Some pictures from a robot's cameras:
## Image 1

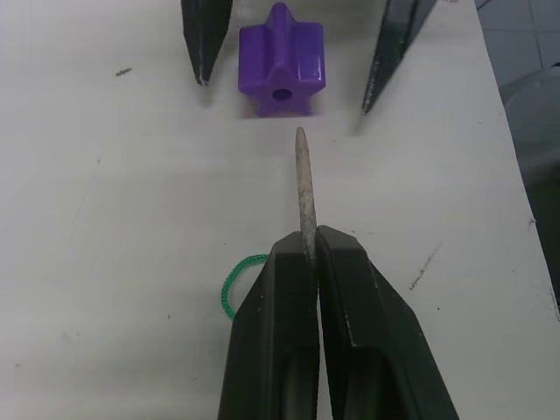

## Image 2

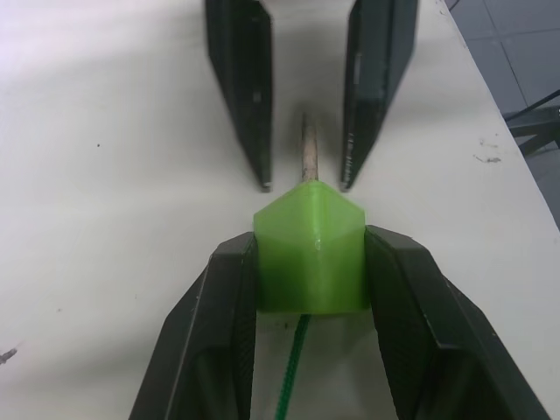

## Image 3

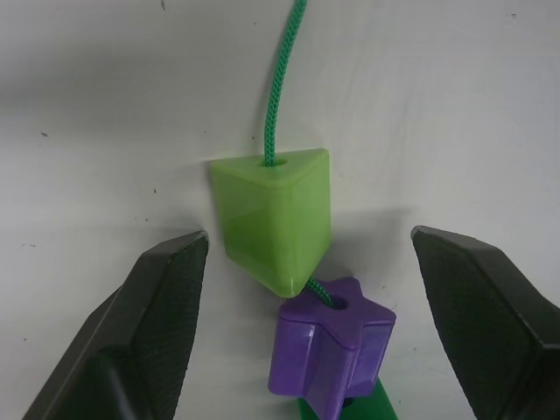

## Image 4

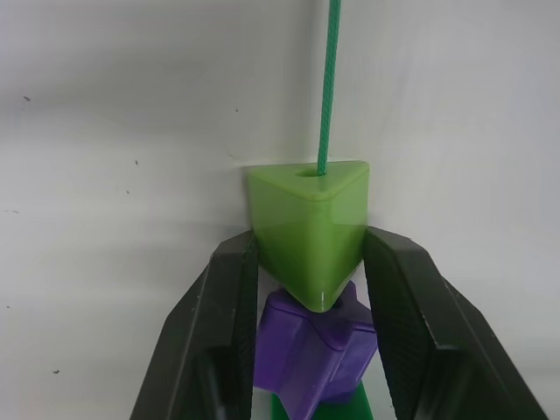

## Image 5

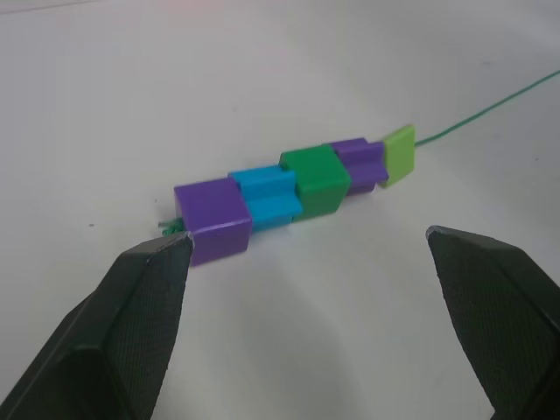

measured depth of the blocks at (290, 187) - 18 cm
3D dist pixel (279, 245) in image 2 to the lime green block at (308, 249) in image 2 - 1 cm
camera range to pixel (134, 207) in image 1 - 13 cm
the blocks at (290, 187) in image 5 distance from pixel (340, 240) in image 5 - 4 cm
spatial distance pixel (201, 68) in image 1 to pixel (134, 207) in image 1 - 6 cm
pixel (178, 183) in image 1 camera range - 13 cm
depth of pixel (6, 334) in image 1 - 11 cm
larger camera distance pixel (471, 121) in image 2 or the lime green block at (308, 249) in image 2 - Pixel (471, 121) in image 2
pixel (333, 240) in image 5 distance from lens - 20 cm
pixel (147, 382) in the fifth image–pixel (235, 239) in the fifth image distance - 10 cm
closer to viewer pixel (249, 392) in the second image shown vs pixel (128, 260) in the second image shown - Pixel (249, 392) in the second image shown
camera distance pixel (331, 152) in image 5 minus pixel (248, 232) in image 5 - 3 cm
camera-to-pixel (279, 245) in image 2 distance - 9 cm
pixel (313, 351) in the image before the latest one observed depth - 9 cm
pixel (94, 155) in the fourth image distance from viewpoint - 9 cm
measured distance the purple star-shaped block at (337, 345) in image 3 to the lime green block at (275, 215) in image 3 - 4 cm
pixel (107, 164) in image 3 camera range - 9 cm
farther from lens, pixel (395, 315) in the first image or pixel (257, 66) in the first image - Pixel (257, 66) in the first image
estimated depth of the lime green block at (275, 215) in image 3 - 8 cm
